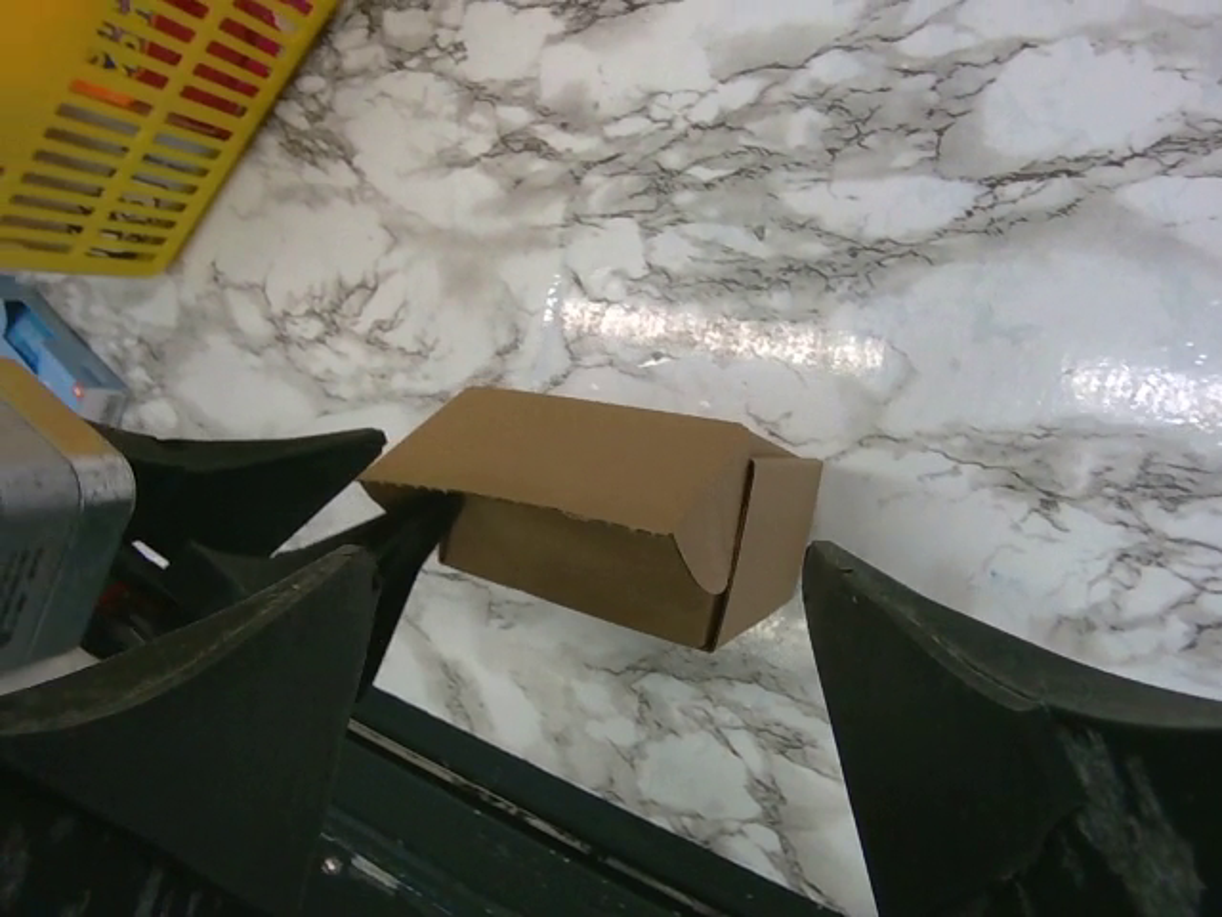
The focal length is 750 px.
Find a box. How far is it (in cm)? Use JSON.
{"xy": [659, 524], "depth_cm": 19.0}
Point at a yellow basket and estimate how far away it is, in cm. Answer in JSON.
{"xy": [134, 100], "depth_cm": 39.6}
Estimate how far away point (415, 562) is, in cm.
25.7
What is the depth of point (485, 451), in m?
0.23
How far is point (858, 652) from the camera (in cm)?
11.6
